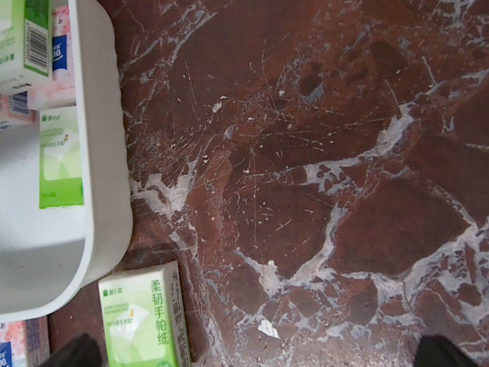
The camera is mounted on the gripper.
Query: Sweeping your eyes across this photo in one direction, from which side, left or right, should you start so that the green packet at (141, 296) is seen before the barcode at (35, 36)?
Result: right
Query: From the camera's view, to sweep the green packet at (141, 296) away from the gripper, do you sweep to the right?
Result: no
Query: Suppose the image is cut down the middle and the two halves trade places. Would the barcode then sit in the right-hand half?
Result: yes
